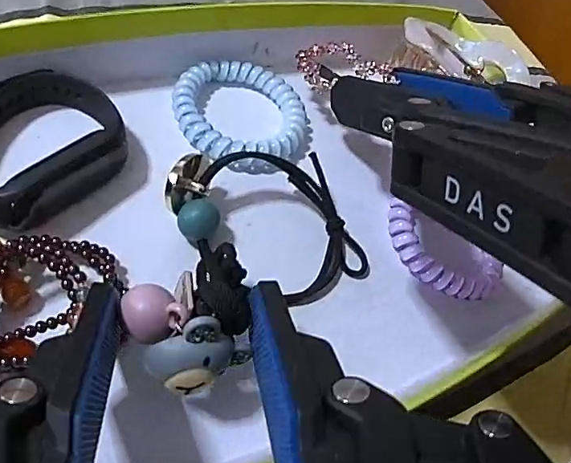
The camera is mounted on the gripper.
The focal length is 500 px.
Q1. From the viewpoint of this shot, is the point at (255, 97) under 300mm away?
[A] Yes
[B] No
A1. A

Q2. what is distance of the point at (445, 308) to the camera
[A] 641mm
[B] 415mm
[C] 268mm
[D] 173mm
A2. D

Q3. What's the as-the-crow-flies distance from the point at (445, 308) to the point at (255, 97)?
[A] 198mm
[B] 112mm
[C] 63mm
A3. B

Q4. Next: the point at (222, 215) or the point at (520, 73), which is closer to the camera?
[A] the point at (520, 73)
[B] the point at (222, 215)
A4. B

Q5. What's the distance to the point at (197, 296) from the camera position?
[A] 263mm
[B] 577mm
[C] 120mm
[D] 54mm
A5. C

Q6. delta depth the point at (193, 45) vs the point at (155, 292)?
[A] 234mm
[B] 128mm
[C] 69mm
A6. C

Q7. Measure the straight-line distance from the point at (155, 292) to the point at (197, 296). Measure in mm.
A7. 11mm

